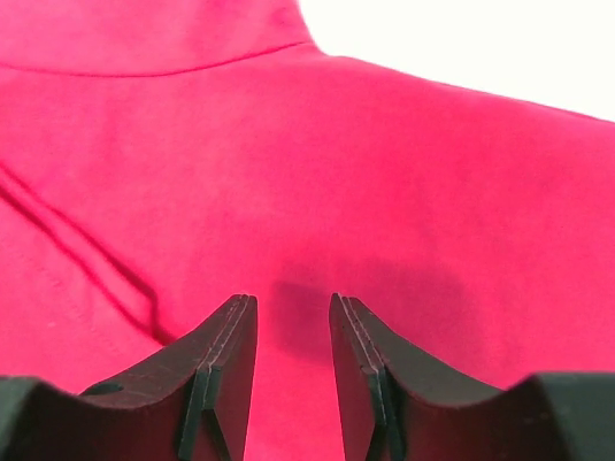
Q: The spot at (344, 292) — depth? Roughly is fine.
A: Approx. 0.17 m
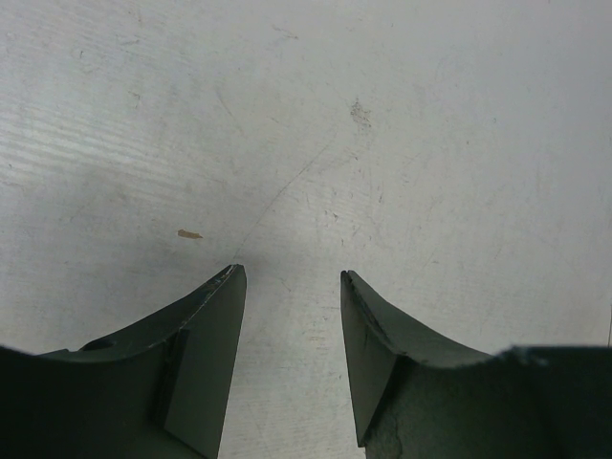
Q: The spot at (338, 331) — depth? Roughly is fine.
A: Approx. 0.25 m
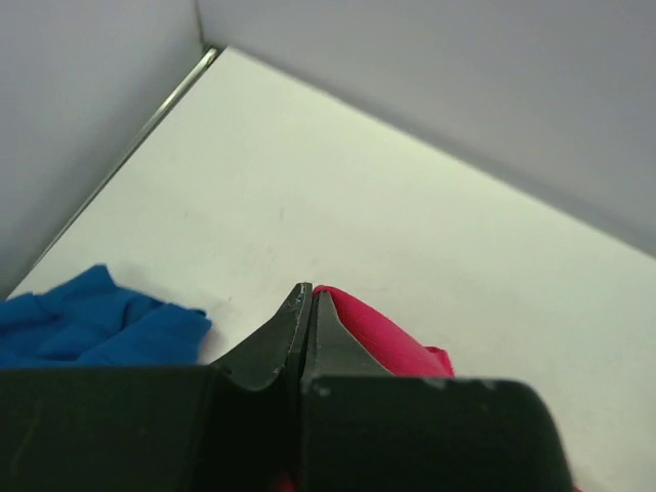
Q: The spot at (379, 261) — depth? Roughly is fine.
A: Approx. 0.47 m
